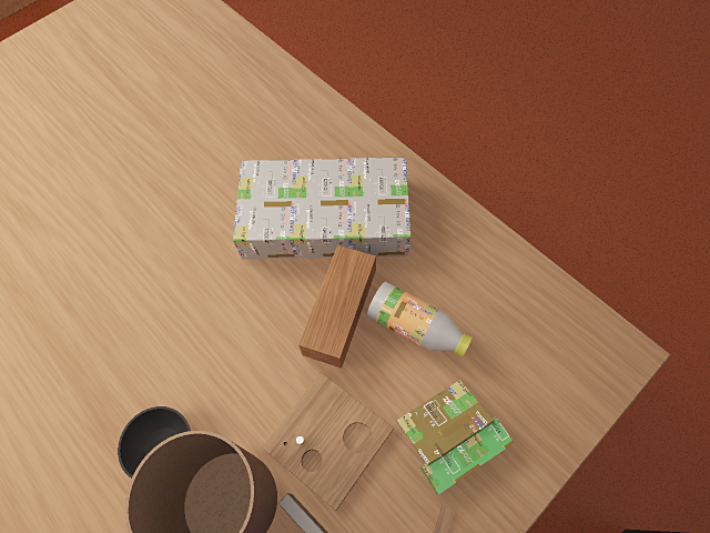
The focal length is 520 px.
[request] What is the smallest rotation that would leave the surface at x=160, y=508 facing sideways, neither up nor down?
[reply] roughly 1 degree
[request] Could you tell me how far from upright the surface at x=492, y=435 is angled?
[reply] roughly 90 degrees
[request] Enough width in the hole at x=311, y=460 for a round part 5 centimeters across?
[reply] no
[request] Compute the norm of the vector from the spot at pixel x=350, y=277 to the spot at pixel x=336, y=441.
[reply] roughly 21 centimeters
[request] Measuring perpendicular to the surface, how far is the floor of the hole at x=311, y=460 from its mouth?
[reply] roughly 1 centimeter
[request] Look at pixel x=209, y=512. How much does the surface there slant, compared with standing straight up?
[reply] roughly 90 degrees
